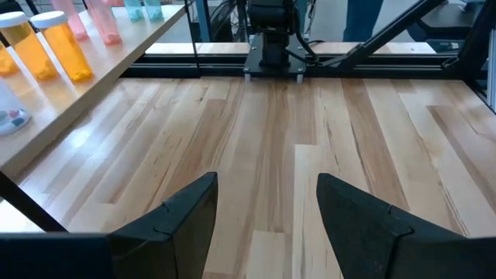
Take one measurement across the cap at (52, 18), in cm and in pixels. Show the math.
True size ≈ 2.7 cm
Edges: (33, 23), (64, 15)
Size in the image = √((64 - 33)² + (23 - 15)²) = 32 px
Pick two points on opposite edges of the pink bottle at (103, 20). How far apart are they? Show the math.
True size ≈ 2.6 cm
Edges: (95, 25), (113, 16)
Size in the image = √((113 - 95)² + (25 - 16)²) = 20 px
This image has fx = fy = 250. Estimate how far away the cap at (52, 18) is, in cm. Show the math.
Depth = focal length × true size / size in the image = 250 × 2.7 / 32 = 21.1 cm
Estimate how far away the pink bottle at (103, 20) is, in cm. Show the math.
Depth = focal length × true size / size in the image = 250 × 2.6 / 20 = 32.5 cm
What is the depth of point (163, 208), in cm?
7.2
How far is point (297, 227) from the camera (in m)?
0.287
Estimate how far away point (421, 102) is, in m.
0.445
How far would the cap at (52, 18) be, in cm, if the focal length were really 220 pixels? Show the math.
Depth = focal length × true size / size in the image = 220 × 2.7 / 32 = 18.6 cm
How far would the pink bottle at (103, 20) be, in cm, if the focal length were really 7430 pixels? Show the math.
Depth = focal length × true size / size in the image = 7430 × 2.6 / 20 = 965.9 cm
